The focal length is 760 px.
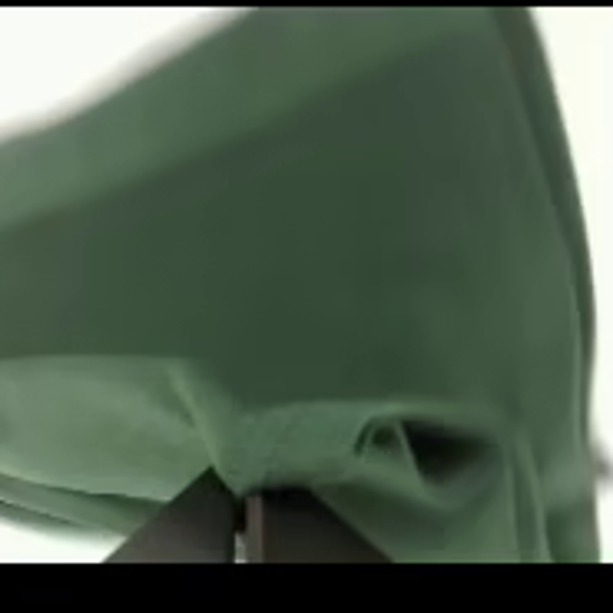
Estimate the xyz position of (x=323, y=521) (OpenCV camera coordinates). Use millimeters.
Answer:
(3, 42, 148)

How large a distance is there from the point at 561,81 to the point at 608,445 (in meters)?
0.098

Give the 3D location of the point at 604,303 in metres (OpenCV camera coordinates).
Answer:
(0.077, -0.001, 0.205)

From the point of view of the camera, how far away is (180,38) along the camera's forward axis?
0.820ft

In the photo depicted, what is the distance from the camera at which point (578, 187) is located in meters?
0.201

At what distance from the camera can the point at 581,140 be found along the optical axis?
197mm

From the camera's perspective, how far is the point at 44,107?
0.294 meters

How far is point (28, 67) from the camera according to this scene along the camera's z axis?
0.293m

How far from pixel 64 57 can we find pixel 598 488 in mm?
233

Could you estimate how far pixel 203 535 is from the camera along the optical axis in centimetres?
13.9

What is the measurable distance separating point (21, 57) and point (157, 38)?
73 millimetres

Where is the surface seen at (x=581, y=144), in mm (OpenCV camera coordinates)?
(68, -40, 197)

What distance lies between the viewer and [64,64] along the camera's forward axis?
0.282 m

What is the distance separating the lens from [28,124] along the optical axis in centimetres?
30.1

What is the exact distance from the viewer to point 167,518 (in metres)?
0.147
